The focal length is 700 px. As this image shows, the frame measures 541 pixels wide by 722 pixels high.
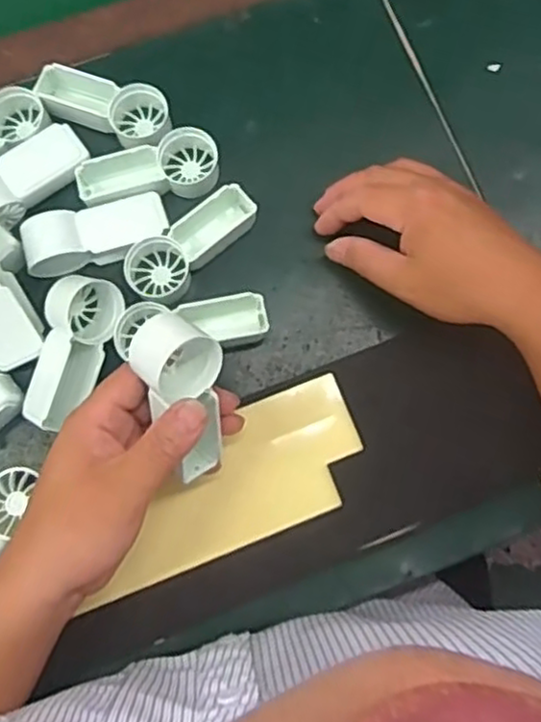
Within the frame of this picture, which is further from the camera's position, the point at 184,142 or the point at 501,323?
the point at 184,142

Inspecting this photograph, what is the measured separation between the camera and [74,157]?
44.2cm

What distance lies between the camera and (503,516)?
1.494 ft

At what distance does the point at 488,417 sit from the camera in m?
0.461

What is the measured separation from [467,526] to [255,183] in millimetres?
257

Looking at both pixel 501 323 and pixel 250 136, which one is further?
pixel 250 136

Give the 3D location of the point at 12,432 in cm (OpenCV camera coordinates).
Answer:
(-16.5, 4.3, 45.4)

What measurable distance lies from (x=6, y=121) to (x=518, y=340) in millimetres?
370

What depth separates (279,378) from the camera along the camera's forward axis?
462 millimetres

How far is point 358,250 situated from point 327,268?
0.042m

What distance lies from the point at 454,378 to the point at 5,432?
0.287m

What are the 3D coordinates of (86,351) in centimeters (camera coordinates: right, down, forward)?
(-11.5, -0.8, 43.7)

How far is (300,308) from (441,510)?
151 mm

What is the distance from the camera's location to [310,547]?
445 mm

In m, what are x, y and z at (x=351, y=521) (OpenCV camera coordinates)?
(0.048, 0.093, 0.449)

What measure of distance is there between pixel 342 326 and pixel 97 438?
0.578 feet

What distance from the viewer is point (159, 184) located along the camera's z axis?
451mm

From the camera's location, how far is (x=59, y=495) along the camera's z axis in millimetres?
363

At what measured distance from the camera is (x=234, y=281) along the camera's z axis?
18.24 inches

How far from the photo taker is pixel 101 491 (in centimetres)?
35.6

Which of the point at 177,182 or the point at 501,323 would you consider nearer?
the point at 501,323
